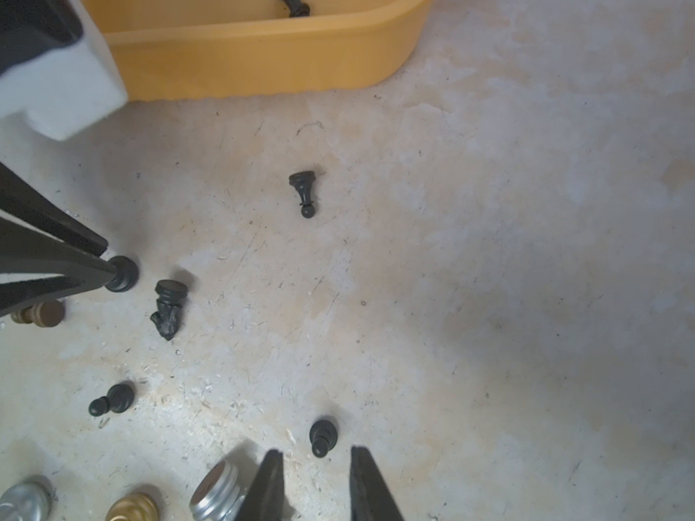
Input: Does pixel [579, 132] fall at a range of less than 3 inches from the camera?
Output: nope
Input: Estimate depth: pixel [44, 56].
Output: 2.8 inches
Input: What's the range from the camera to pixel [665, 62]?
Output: 7.8 inches
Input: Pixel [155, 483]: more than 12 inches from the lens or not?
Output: nope
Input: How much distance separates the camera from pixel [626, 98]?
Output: 7.8 inches
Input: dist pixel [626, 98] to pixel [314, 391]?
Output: 9.0 inches
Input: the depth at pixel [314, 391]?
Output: 7.4 inches
